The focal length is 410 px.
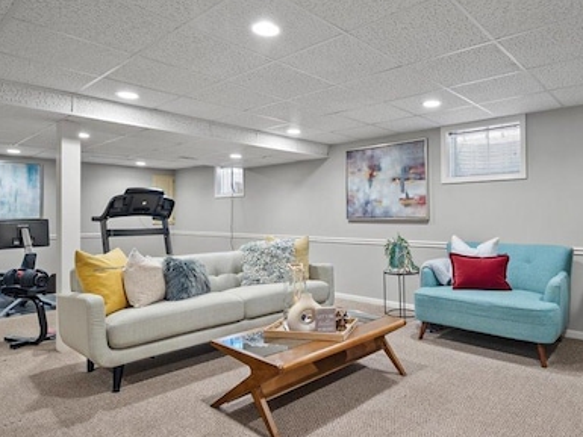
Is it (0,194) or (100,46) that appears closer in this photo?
(100,46)

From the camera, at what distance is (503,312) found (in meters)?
3.08

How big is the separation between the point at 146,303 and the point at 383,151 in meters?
3.32

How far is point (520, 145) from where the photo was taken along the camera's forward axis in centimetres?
396

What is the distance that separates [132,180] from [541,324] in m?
7.93

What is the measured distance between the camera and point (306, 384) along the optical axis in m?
2.87

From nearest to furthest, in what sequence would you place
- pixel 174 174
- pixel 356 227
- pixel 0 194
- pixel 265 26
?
pixel 265 26 < pixel 356 227 < pixel 0 194 < pixel 174 174

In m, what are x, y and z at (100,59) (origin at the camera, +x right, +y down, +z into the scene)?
(-1.22, -1.05, 2.96)

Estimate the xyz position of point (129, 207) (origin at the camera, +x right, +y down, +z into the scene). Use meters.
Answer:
(-1.55, -0.10, 4.37)

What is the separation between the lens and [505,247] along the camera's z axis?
3.83 m

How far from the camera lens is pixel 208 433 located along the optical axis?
2344 millimetres

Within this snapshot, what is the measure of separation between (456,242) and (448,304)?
0.86 metres

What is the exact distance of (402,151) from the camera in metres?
5.02

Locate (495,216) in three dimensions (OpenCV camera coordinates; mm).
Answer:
(2248, -18, 4149)

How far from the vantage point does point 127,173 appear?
345 inches

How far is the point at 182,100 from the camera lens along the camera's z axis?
3.92 m

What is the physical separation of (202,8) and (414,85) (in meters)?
1.77

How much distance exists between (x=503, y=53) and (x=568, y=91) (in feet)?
3.86

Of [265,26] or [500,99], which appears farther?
[500,99]

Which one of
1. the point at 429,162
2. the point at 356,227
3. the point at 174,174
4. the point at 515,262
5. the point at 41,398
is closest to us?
the point at 41,398

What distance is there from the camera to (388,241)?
4814mm

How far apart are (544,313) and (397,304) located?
2.37 metres
